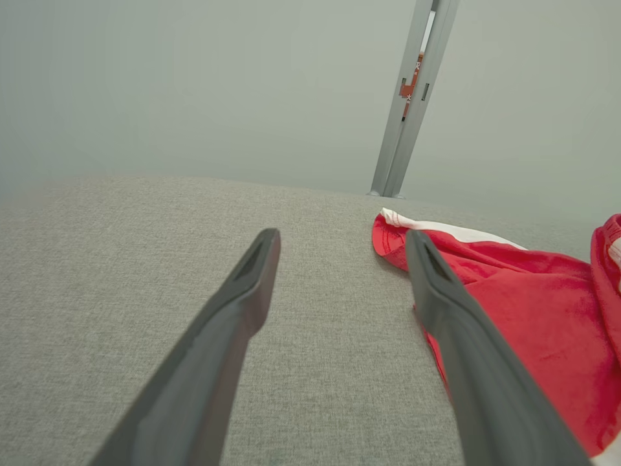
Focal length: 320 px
Estimate depth: the spot at (213,251). No need to be exact.
Answer: 0.29 meters
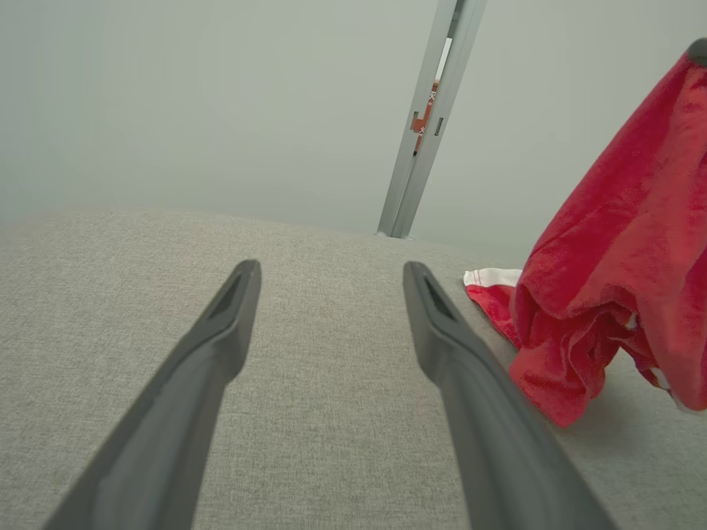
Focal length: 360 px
Estimate depth: the spot at (208,152). No need to be exact.
Answer: 0.68 meters
